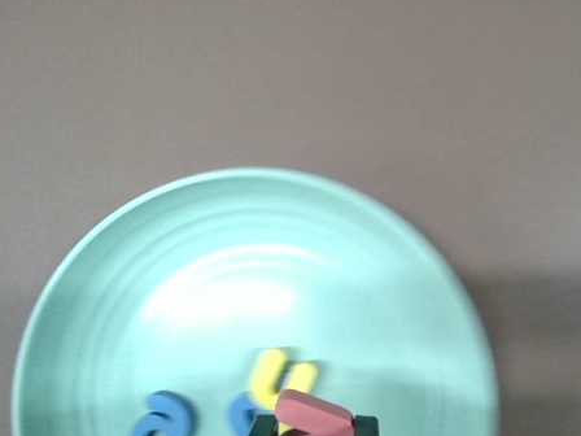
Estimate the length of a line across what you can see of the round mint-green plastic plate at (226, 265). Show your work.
Real size ~ 19.2 cm
Opposite edges: (21, 350), (480, 326)
Size in the image = sqrt((480 - 21)**2 + (350 - 326)**2) = 460 px
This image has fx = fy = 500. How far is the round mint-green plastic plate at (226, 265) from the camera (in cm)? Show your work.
Distance = focal length * real size / size in the image = 500 * 19.2 / 460 = 20.9 cm
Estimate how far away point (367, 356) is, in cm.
22.3
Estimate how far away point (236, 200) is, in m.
0.218
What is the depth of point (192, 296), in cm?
22.8
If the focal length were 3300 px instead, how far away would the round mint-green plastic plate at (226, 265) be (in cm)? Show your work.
Distance = focal length * real size / size in the image = 3300 * 19.2 / 460 = 137.7 cm
